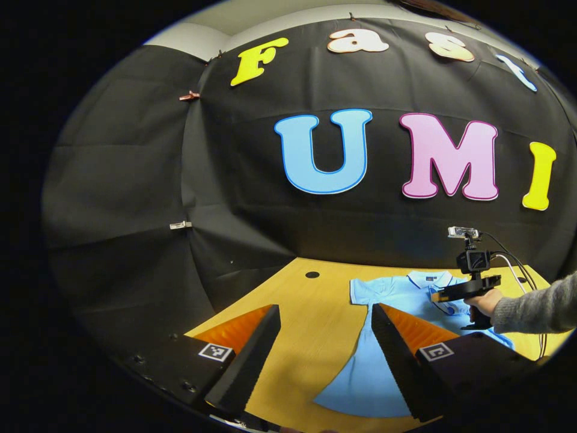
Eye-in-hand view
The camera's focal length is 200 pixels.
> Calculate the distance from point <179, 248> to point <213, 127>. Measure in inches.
Approx. 23.4 inches.
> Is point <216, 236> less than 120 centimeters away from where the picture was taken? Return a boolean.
True
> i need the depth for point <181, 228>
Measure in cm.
Approx. 70.2 centimeters.
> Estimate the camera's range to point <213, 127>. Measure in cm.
Approx. 73.1 centimeters.
